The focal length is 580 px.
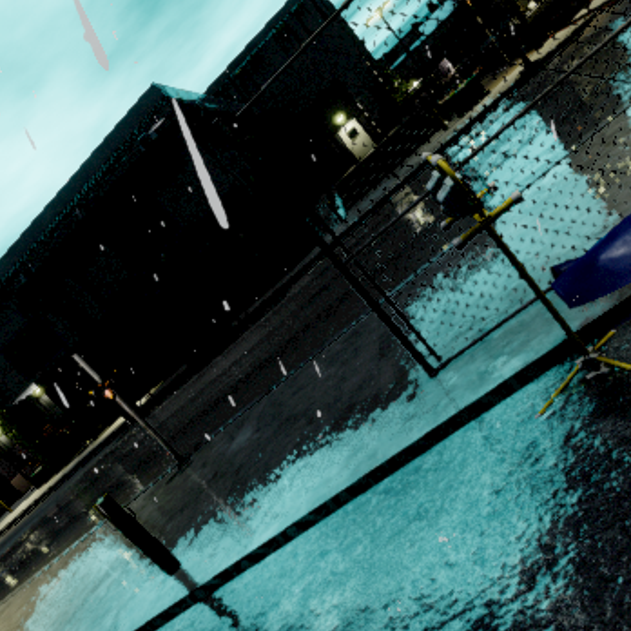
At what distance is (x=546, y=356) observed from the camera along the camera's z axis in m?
4.58

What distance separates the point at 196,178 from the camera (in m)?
29.9

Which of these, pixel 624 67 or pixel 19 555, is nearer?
pixel 624 67

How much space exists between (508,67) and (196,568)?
1308 inches

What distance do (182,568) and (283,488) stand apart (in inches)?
61.4

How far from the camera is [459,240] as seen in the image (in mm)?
3524

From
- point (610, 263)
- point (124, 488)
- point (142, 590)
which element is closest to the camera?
point (610, 263)

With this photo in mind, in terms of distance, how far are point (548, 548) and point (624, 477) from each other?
56cm

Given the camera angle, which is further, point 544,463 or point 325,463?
point 325,463

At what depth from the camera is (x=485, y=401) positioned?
4.73 metres

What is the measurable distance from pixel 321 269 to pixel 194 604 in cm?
1758

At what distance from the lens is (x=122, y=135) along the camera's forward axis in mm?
28542

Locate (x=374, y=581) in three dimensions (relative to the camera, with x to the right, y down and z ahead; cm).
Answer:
(41, 187, 391)

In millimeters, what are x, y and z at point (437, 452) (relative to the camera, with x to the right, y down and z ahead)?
(1009, 1157, 4764)

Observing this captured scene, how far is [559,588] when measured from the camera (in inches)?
111

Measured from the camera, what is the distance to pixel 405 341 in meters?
5.62

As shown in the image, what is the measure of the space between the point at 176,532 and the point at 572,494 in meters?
5.74

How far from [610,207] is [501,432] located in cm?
303

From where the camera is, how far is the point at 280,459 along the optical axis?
274 inches

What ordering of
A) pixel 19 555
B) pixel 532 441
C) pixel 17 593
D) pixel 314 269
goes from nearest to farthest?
pixel 532 441, pixel 17 593, pixel 19 555, pixel 314 269

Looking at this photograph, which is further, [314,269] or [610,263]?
[314,269]

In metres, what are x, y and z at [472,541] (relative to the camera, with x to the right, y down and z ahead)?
(0.98, 1.43, 3.56)

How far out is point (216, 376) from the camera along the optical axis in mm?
19686
